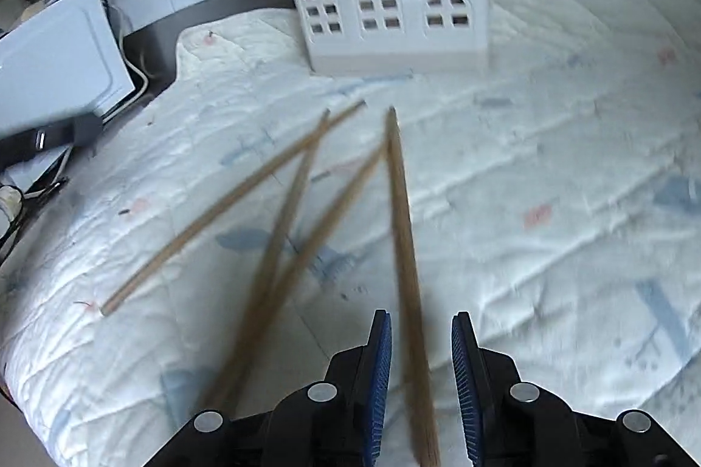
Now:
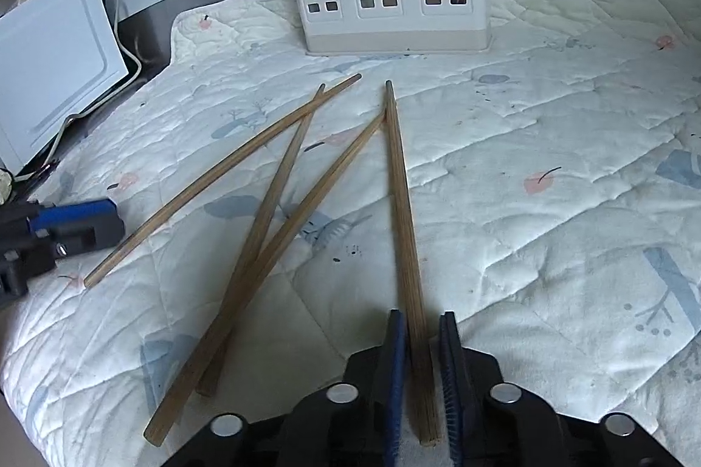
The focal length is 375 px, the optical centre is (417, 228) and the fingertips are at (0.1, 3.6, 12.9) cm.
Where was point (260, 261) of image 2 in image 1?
[272, 294]
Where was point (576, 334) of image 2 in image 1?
[567, 368]
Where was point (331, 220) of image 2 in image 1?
[339, 255]
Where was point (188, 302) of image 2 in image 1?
[204, 333]
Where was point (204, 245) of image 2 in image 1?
[217, 277]
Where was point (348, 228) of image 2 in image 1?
[355, 264]
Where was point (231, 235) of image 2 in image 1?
[243, 268]
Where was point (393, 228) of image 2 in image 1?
[397, 263]
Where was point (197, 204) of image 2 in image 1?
[209, 234]
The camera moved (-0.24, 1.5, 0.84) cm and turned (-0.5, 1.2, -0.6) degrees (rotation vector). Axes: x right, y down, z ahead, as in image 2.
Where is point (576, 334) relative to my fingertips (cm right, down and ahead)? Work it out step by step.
In image 1: (567, 368)
Lens distortion: too large to triangulate
Estimated depth ~ 11.9 cm
Right of the camera ~ 5.5 cm
Down from the camera ~ 3.7 cm
From the fingertips = (right, down, depth) - fingertips = (5.5, 3.7, 11.9) - (0.1, 3.6, 12.9) = (5.4, 0.1, -1.0) cm
Between the fingers? no
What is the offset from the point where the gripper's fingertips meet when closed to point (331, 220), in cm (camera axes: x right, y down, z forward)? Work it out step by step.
In image 1: (339, 255)
Lens distortion: small
Corrected for the turn = (339, 255) rotated by (0.5, -1.2, 0.6) degrees = (331, 251)
Shift in y = 251 - 220 = 31 px
Pixels from centre = 251 - 228 = 23 px
Depth = (focal length * move down - pixels from centre * move ahead) / shift = (375 * 1.5 - 23 * 0.84) / 31 = (562.5 - 19.32) / 31 = 543.18 / 31 = 17.5 cm
Right of the camera = (x - centre x) * depth / focal length = (331 - 417) * 17.5 / 375 = -4.0 cm
Down from the camera = (y - centre y) * depth / focal length = (220 - 228) * 17.5 / 375 = -0.4 cm
From the fingertips = (right, down, depth) - fingertips = (-4.0, -0.4, 17.5) - (0.1, 3.6, 12.9) = (-4.1, -4.0, 4.6) cm
Between the fingers? no
